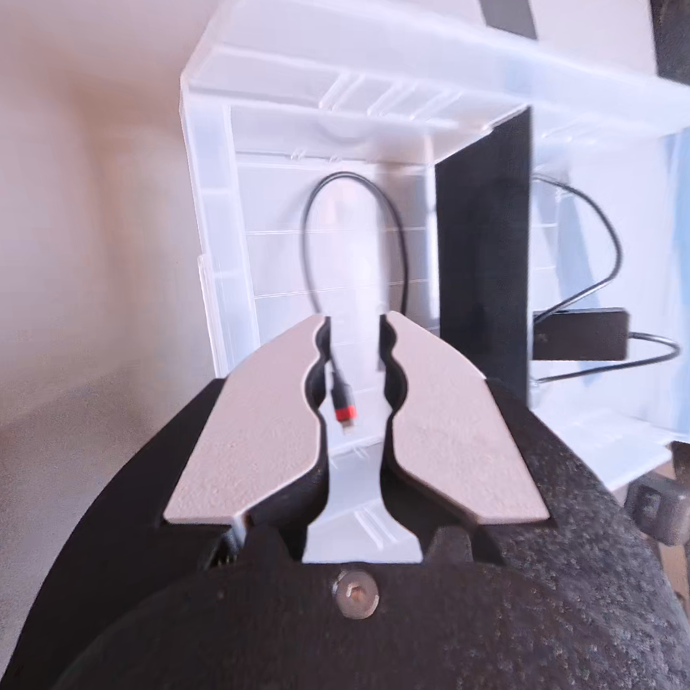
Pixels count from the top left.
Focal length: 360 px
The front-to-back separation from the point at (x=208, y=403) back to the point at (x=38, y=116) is 6.8 cm.
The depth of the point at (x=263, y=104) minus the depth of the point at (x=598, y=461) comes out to -7.6 cm.
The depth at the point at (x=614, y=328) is 20.9 cm.
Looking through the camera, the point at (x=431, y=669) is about 4.3 cm away.
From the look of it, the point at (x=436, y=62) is 13.1 cm from the camera.
